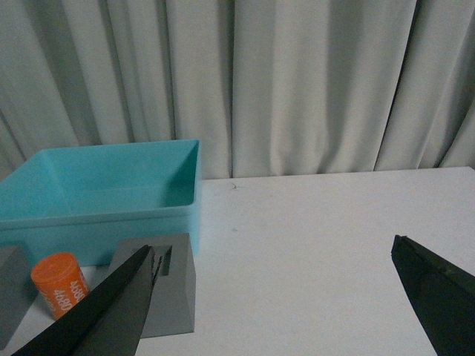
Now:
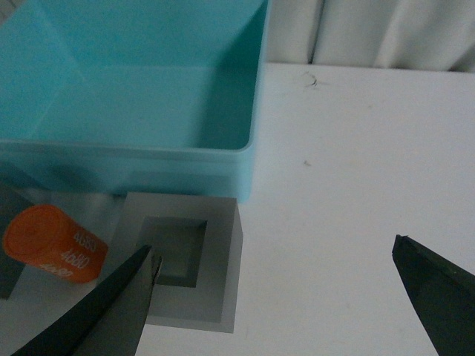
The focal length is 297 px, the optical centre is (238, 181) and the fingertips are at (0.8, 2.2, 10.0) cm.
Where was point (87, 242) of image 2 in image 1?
[84, 282]
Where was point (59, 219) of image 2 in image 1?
[72, 258]
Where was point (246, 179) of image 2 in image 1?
[194, 231]
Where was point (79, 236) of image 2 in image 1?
[81, 275]
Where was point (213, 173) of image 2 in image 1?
[172, 228]
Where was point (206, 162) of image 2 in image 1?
[168, 217]
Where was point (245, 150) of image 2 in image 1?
[192, 204]
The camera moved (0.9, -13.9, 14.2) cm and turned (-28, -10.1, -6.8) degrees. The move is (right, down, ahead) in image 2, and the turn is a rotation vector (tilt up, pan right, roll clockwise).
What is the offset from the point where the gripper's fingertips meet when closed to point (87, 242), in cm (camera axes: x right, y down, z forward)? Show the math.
Match in image 1: (84, 282)
Lens distortion: small
Without the rotation = (84, 282) rotated by (28, 10.1, 6.8) degrees = (148, 117)
Parallax in y = 117 − 242 = -125 px
Pixels from centre = 117 − 181 = -64 px
Depth = (focal length × move down − pixels from centre × move ahead) ÷ parallax = (297 × (-13.9) − (-64) × 14.2) ÷ (-125) = (-4128.3 − (-908.8)) ÷ (-125) = -3219.5 ÷ (-125) = 25.8 cm
Right of the camera = (x − centre x) × depth ÷ focal length = (87 − 238) × 25.8 ÷ 297 = -13.1 cm
Down from the camera = (y − centre y) × depth ÷ focal length = (242 − 181) × 25.8 ÷ 297 = 5.3 cm
Offset = (right, down, depth) − fingertips = (-13.1, 5.3, 25.8) − (0.8, 2.2, 10.0) = (-13.9, 3.1, 15.8) cm
Between the fingers? no
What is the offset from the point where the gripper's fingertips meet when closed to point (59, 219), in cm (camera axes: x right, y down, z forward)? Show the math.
Match in image 1: (72, 258)
Lens distortion: small
Without the rotation = (72, 258) rotated by (28, 10.1, 6.8) degrees = (136, 93)
Parallax in y = 93 − 219 = -126 px
Pixels from centre = 93 − 181 = -88 px
Depth = (focal length × move down − pixels from centre × move ahead) ÷ parallax = (297 × (-13.9) − (-88) × 14.2) ÷ (-126) = (-4128.3 − (-1249.6)) ÷ (-126) = -2878.7 ÷ (-126) = 22.8 cm
Right of the camera = (x − centre x) × depth ÷ focal length = (59 − 238) × 22.8 ÷ 297 = -13.7 cm
Down from the camera = (y − centre y) × depth ÷ focal length = (219 − 181) × 22.8 ÷ 297 = 2.9 cm
Offset = (right, down, depth) − fingertips = (-13.7, 2.9, 22.8) − (0.8, 2.2, 10.0) = (-14.5, 0.7, 12.8) cm
Between the fingers? no
